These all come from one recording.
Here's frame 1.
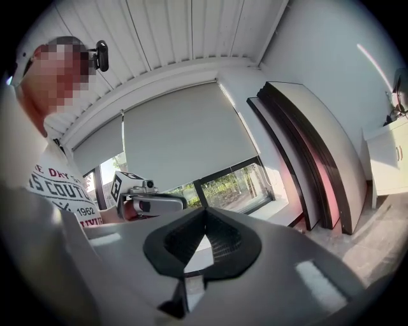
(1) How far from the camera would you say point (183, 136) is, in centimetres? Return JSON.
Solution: {"estimate_cm": 120}
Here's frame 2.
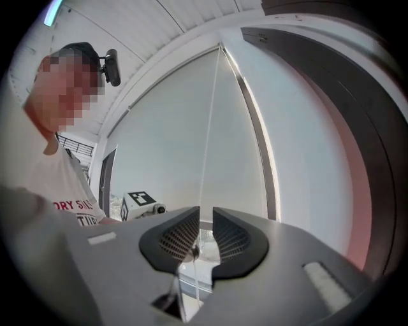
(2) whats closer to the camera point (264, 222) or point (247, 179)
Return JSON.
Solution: {"estimate": "point (264, 222)"}
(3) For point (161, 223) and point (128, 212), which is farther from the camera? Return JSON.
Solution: {"estimate": "point (128, 212)"}
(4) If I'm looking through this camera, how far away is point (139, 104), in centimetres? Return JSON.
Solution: {"estimate_cm": 113}
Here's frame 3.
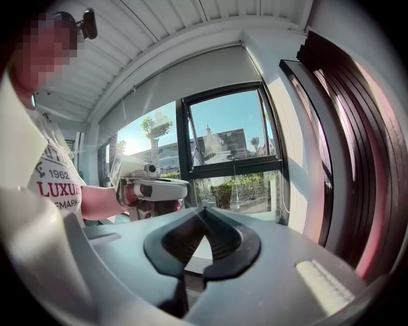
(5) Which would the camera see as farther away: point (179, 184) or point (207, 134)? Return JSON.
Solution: {"estimate": "point (207, 134)"}
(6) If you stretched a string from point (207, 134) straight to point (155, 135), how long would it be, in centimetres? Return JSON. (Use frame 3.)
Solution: {"estimate_cm": 66}
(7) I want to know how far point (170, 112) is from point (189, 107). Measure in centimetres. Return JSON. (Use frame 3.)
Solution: {"estimate_cm": 25}
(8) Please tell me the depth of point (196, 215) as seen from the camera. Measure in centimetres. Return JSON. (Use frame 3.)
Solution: {"estimate_cm": 9}
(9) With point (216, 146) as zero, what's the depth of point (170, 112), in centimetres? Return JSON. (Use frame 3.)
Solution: {"estimate_cm": 14}
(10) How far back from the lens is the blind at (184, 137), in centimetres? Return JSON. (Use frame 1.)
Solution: {"estimate_cm": 120}
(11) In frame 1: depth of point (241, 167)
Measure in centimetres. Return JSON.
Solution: {"estimate_cm": 122}
